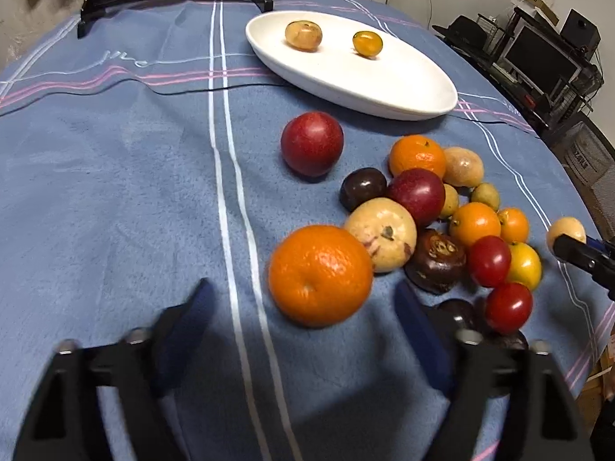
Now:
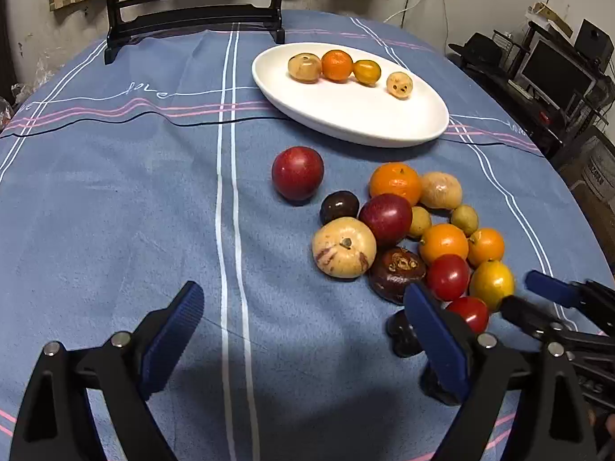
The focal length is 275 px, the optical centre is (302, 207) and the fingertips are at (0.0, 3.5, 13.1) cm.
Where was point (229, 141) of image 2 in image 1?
[222, 110]
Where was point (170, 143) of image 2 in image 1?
[154, 112]
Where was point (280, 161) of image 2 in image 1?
[293, 129]
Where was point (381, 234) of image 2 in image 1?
[416, 216]
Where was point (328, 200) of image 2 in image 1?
[352, 178]
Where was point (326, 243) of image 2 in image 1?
[366, 235]
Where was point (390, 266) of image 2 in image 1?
[430, 251]
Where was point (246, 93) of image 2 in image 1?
[238, 59]
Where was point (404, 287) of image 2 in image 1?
[449, 277]
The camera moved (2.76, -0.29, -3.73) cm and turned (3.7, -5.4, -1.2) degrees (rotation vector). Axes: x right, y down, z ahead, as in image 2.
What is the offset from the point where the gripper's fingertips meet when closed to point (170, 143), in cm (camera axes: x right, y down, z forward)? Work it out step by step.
In image 1: (154, 112)
Lens distortion: too large to triangulate
Estimated depth ≈ 22.3 cm
Right of the camera ≈ -11.9 cm
Down from the camera ≈ -5.8 cm
From the fingertips = (right, down, depth) - fingertips = (-11.9, -5.8, 22.3) - (0.0, 3.5, 13.1) = (-11.9, -9.3, 9.2) cm
If I closed now, would that point be between the fingertips? no
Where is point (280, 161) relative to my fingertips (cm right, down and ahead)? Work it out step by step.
In image 1: (293, 129)
Lens distortion: small
Without the rotation = (293, 129) rotated by (-3.7, 5.4, 1.2) degrees = (320, 148)
Shift in x = 320 - 280 = 40 px
Pixels from centre = 320 - 302 = 18 px
Depth = (focal length · move right - pixels from centre · move ahead) / shift = (275 · 2.76 - 18 · (-3.73)) / 40 = (759 - (-67.14)) / 40 = 826.14 / 40 = 20.7 cm
Right of the camera = (x - centre x) · depth / focal length = (280 - 302) · 20.7 / 275 = -1.7 cm
Down from the camera = (y - centre y) · depth / focal length = (161 - 207) · 20.7 / 275 = -3.5 cm
From the fingertips = (right, down, depth) - fingertips = (-1.7, -3.5, 20.7) - (0.0, 3.5, 13.1) = (-1.7, -7.0, 7.6) cm
If I closed now, would that point be between the fingertips? no
